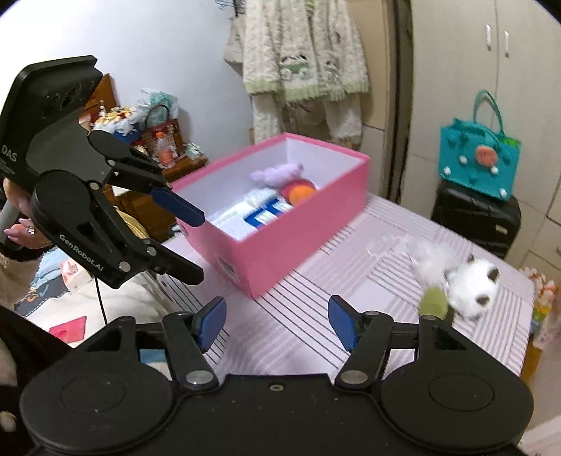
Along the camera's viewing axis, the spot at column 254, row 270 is 32.2 cm out.
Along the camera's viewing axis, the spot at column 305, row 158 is 52.4 cm out.
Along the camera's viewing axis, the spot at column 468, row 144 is 64.3 cm out.
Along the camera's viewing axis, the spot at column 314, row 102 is 130.2 cm out.
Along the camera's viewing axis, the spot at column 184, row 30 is 100.6 cm out.
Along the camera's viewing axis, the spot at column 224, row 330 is 32.1 cm out.
